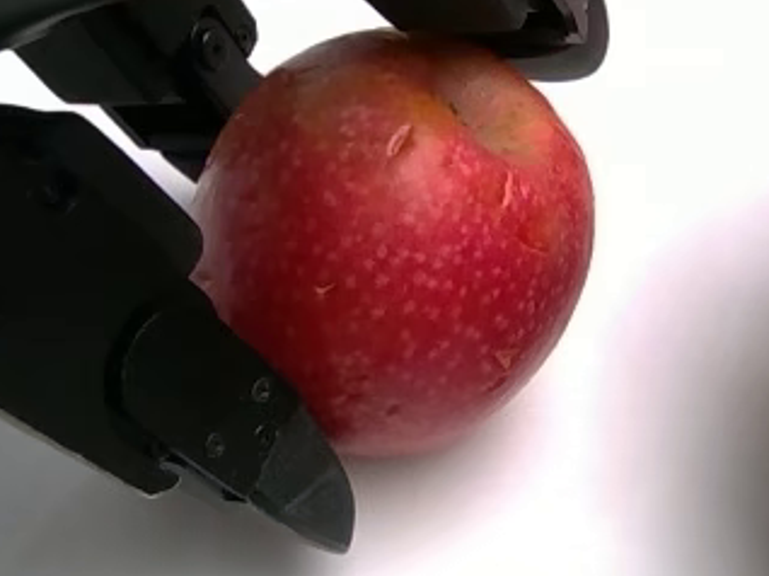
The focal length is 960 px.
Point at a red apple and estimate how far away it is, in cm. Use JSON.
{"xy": [402, 240], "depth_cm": 12.3}
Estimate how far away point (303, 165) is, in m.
0.127
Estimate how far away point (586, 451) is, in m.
0.169
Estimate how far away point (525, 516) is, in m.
0.159
